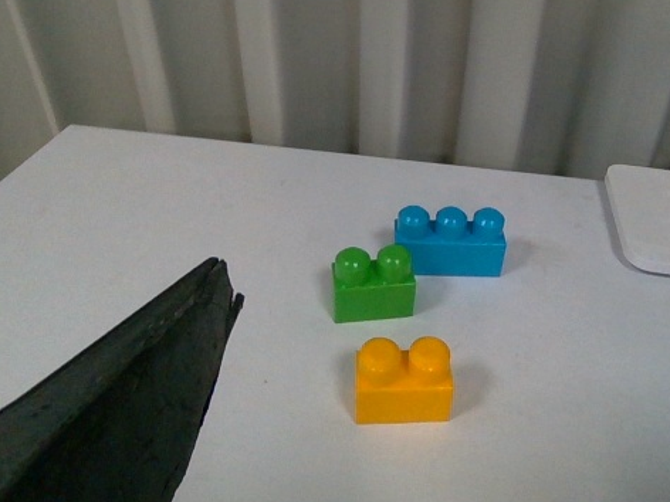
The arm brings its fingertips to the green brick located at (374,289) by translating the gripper 34 mm left, 228 mm down and 254 mm forward.
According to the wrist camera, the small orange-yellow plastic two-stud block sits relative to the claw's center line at 231 mm down.
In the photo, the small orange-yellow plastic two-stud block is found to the left of the gripper.
